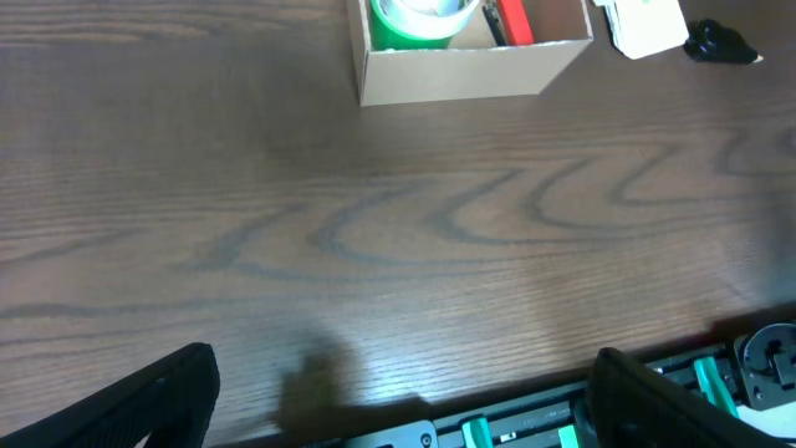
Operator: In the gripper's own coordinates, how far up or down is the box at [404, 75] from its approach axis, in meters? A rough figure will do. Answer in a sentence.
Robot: The TCP, moving up or down in the tool frame to center on the box at [404, 75], needs to go 0.04 meters up.
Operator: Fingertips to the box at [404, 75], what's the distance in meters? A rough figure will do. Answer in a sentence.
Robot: The gap between the jaw tips and the box is about 0.29 meters.
